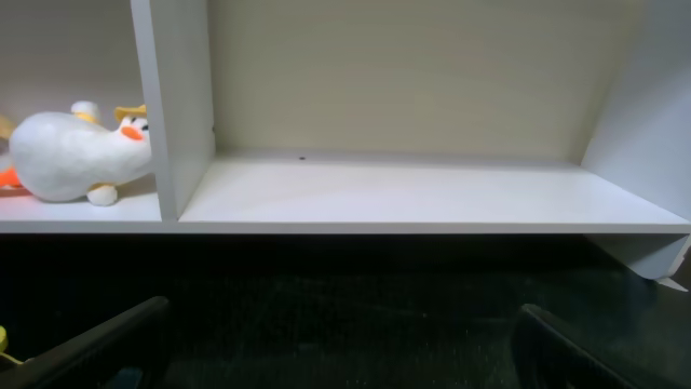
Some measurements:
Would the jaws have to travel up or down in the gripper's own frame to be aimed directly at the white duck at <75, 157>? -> The gripper should go down.
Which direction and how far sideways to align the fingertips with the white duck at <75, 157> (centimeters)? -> Something like 22.7 cm left.
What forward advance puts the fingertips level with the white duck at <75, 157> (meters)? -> Something like 0.195 m.
